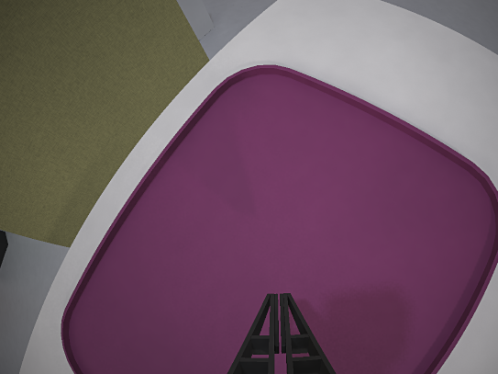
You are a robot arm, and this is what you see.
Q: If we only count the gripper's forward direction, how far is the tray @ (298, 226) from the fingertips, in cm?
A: 5.0 cm
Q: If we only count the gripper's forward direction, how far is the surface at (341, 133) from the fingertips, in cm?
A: 7.5 cm
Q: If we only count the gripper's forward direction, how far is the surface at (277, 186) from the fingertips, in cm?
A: 6.5 cm
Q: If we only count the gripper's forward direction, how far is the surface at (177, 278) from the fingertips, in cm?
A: 4.5 cm
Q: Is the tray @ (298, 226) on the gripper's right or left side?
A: Right
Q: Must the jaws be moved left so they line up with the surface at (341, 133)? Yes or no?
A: No
